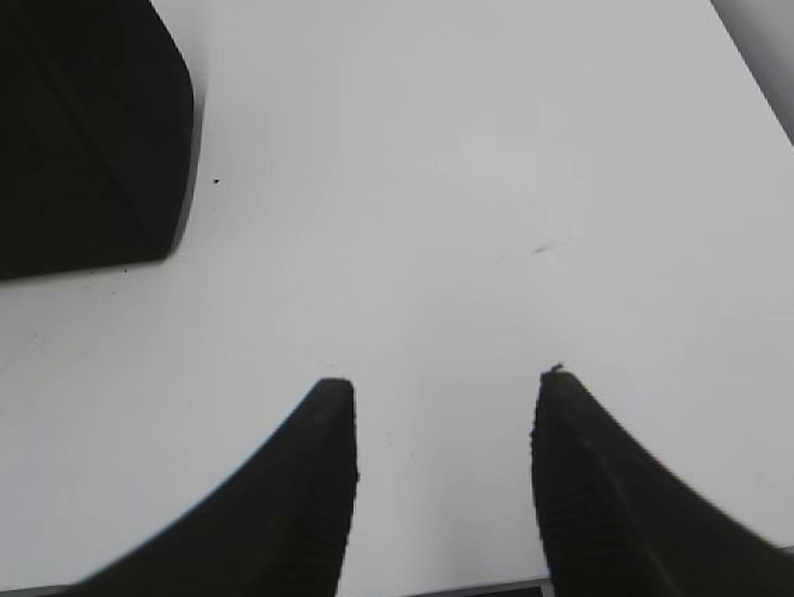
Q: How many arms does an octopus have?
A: Eight
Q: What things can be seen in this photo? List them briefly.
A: White surface, dark boxy object, two black gripper fingers
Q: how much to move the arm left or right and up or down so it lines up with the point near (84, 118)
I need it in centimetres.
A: left 14.5; up 1.9
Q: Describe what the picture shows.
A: Two black gripper fingers reach over a mostly bare white surface with a few small dark marks, and part of a dark, boxy object shows in the upper left corner.
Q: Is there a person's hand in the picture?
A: No, there is no hand in view.
